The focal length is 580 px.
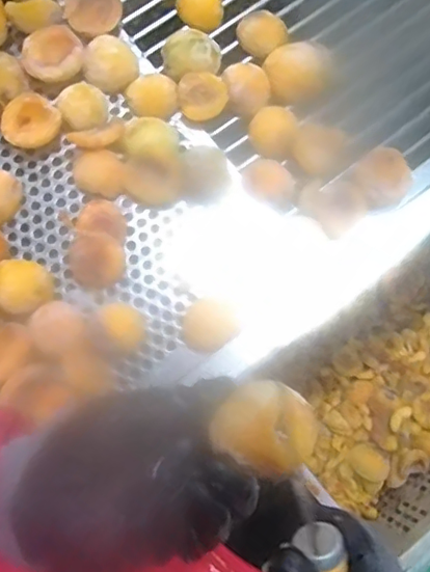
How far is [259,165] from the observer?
0.616m

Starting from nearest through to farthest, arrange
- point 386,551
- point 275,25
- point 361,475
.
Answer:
point 386,551 < point 275,25 < point 361,475

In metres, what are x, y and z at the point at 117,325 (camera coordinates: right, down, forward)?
(-0.094, 0.038, 0.563)

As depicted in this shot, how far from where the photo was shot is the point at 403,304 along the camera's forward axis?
3.788 feet

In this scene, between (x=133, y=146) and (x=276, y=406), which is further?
(x=133, y=146)

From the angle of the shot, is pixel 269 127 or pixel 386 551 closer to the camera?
pixel 386 551

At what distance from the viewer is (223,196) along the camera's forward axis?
60.8cm

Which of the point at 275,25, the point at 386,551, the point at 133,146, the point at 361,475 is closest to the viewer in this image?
the point at 386,551

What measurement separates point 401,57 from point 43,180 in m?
0.422

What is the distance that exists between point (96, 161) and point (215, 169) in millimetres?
123

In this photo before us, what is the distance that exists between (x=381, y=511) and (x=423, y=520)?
0.184 meters

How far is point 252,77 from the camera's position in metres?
0.617

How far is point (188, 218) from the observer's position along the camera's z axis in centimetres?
61.0

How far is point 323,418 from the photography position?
103.4cm

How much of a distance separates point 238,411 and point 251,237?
0.326 m

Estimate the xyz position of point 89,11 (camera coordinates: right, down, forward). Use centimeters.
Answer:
(-13.5, -29.5, 62.9)

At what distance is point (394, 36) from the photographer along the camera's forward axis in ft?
2.204

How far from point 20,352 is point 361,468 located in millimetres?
686

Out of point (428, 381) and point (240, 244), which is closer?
point (240, 244)

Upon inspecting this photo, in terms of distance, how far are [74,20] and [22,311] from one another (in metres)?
0.322

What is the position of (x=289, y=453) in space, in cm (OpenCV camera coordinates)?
(3.5, 8.0, 27.5)

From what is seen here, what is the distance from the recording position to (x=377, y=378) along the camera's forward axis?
1055 millimetres

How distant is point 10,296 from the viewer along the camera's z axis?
548 mm
